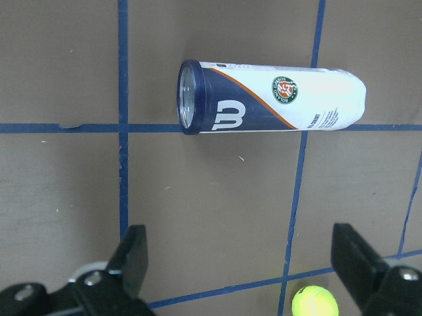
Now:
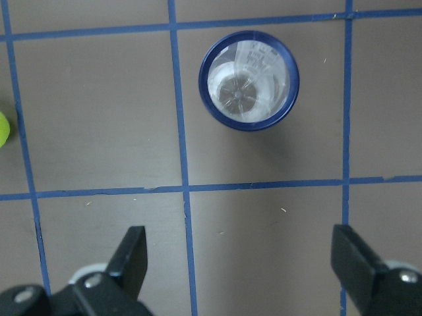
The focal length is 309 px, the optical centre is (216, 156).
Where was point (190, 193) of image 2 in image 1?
[130, 134]
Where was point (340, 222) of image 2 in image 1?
[294, 172]
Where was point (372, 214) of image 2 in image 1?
[323, 164]
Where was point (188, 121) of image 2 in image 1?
[131, 32]
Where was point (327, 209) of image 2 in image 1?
[284, 158]
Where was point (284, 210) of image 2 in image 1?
[242, 158]
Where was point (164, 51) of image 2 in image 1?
out of view
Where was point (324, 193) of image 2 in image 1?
[283, 140]
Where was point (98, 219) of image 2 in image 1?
out of view
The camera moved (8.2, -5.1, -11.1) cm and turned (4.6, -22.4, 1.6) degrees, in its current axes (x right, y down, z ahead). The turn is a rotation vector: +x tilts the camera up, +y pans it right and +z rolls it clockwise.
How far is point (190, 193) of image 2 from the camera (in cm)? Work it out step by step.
Match in image 1: (130, 134)
Lens distortion: small
With the camera's turn undone = (130, 134) rotated by (-4.6, 22.4, -1.6) degrees = (253, 160)
Shift in x = 253 - 190 = 63 px
Pixels from centre = 253 - 216 = 37 px
Depth = (focal length * move right - pixels from centre * move ahead) / shift = (309 * 8.2 - 37 * (-11.1)) / 63 = (2533.8 - (-410.7)) / 63 = 2944.5 / 63 = 46.7 cm
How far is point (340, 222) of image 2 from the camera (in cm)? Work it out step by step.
Match in image 1: (294, 172)
Lens distortion: small
With the camera's turn undone = (294, 172) rotated by (-4.6, 22.4, -1.6) degrees = (448, 199)
Shift in x = 448 - 340 = 108 px
Pixels from centre = 448 - 216 = 232 px
Depth = (focal length * move right - pixels from centre * move ahead) / shift = (309 * 8.2 - 232 * (-11.1)) / 108 = (2533.8 - (-2575.2)) / 108 = 5109 / 108 = 47.3 cm
